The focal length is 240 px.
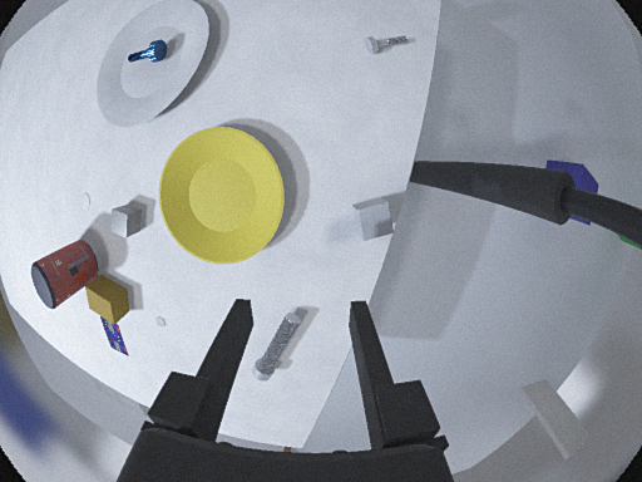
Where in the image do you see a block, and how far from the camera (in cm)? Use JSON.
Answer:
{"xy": [108, 299], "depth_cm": 23.6}

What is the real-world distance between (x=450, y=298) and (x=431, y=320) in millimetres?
155

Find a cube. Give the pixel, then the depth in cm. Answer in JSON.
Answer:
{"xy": [373, 219], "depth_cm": 22.3}

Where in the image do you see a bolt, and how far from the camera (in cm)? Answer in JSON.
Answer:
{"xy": [275, 348], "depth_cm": 28.0}

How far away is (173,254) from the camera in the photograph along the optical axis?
26.2cm

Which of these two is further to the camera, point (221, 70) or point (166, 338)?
point (166, 338)

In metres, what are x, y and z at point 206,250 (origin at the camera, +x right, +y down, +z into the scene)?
(-0.129, 0.011, 0.245)

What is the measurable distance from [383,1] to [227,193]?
300mm

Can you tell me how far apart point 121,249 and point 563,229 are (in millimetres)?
2030

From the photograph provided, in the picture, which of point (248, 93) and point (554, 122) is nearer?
point (248, 93)

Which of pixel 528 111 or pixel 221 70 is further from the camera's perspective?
pixel 528 111

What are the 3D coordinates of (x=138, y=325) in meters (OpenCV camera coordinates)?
(-0.308, 0.143, 0.299)

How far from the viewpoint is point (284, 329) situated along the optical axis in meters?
0.273

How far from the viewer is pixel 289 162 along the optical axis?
23.5 cm

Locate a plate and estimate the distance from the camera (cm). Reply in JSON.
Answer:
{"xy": [221, 195], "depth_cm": 23.9}

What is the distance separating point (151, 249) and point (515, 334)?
201.8 cm

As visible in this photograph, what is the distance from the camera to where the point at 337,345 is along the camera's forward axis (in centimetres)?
31.1

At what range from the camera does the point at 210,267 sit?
26.9 centimetres

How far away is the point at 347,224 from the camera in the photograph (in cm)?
25.7

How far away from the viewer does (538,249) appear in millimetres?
1008

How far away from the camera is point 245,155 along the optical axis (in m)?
0.221
